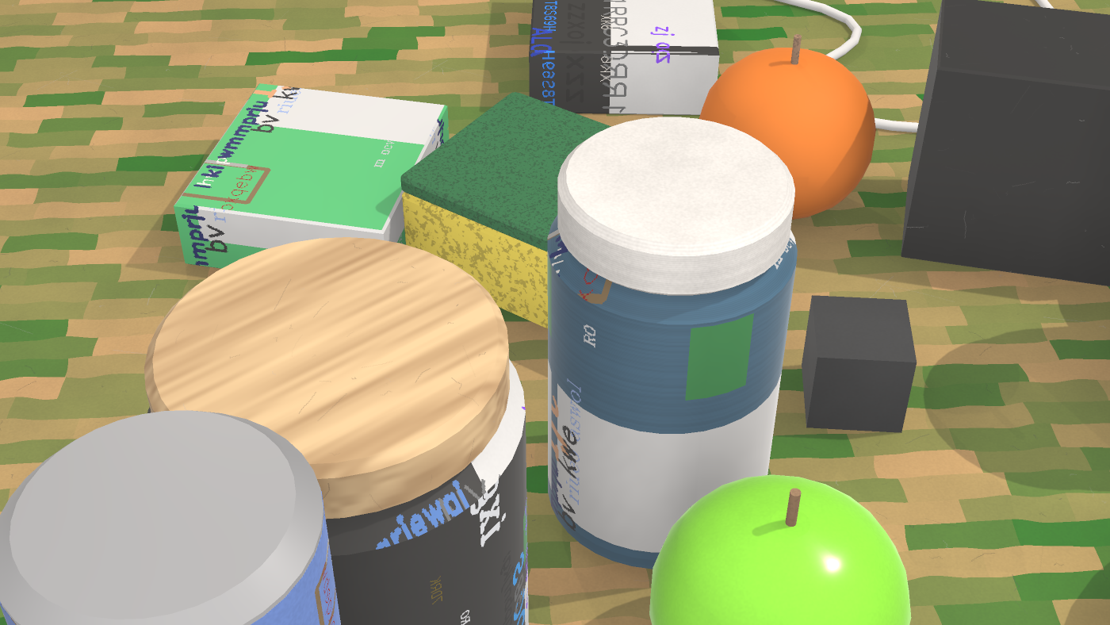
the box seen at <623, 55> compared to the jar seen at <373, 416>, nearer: the jar
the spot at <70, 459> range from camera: 245 millimeters
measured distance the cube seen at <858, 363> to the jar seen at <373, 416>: 186 millimeters
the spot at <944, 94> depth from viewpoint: 462 millimeters
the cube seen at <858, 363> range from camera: 424 millimeters
